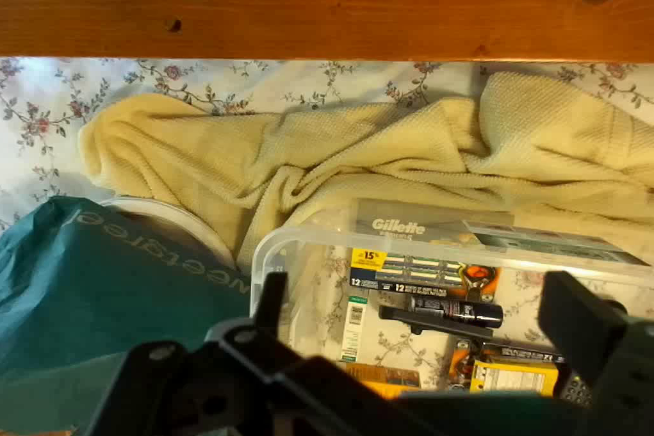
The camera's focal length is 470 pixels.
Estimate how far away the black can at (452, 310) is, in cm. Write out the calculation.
True size ≈ 12.9 cm
Opposite edges: (409, 304), (502, 317)
Apparent size = √((502 - 409)² + (317 - 304)²) = 94 px
Distance = focal length × true size / apparent size = 470 × 12.9 / 94 = 64.5 cm
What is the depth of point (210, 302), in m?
0.519
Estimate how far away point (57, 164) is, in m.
0.659
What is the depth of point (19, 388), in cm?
39.7
